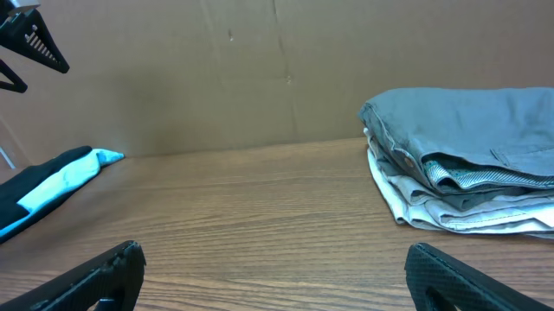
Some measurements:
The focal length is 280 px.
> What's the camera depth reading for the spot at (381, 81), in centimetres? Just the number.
57.4
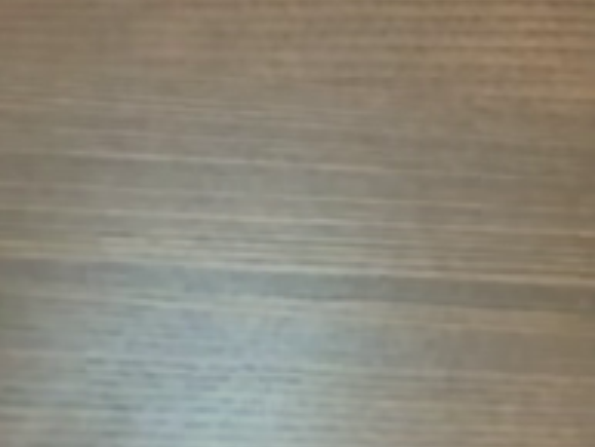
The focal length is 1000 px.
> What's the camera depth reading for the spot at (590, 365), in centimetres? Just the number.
43.6
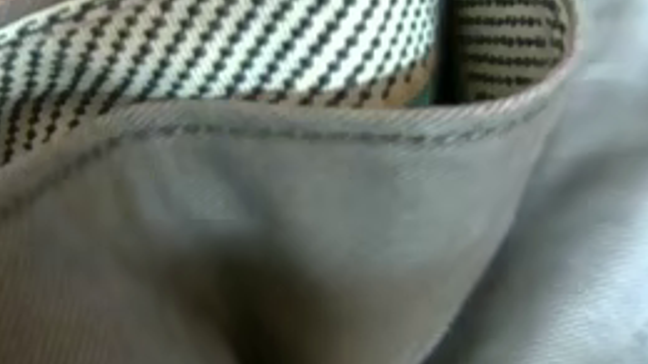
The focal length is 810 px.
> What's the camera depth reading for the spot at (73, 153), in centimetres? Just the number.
8.0
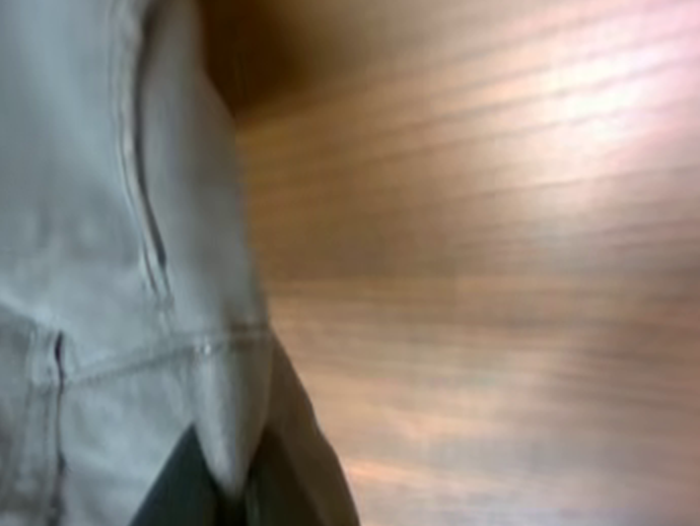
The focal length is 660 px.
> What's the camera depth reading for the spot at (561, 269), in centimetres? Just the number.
25.1
